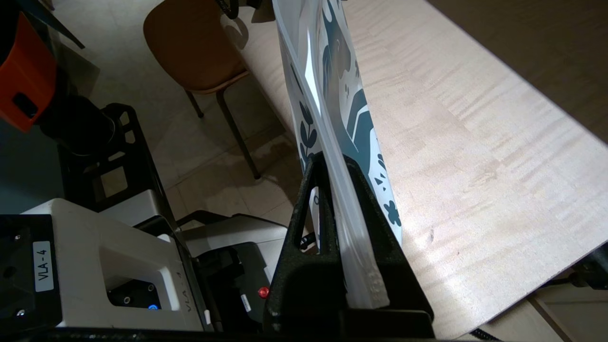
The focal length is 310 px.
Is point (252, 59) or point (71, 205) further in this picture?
point (252, 59)

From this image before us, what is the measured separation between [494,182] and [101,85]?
70.87 inches

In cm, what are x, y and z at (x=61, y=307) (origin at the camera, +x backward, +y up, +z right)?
(-21.8, -9.9, -17.5)

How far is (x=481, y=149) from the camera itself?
269mm

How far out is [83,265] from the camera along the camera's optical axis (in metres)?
0.259

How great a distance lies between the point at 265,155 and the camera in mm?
1161

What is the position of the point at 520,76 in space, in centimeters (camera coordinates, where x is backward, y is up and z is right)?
(-29.5, 9.1, 20.9)

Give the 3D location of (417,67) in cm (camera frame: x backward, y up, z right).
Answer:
(-31.7, 10.6, 11.6)

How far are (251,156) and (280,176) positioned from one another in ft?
0.500

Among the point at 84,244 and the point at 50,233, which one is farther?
the point at 84,244

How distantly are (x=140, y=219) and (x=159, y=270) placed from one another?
115mm

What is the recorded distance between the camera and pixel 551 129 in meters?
0.268

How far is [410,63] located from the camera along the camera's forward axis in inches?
12.61

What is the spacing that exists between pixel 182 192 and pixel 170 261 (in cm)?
78.0

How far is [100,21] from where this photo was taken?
5.841ft

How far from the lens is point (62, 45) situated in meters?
1.763

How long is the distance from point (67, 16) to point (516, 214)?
250.6 cm

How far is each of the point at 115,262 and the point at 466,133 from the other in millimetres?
384

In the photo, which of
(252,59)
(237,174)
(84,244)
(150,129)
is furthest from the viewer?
(150,129)

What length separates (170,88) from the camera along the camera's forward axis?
4.665 ft

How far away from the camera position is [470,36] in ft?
1.063

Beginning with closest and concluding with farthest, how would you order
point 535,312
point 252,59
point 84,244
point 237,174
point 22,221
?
1. point 22,221
2. point 84,244
3. point 252,59
4. point 535,312
5. point 237,174

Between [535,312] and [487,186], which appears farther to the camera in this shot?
[535,312]
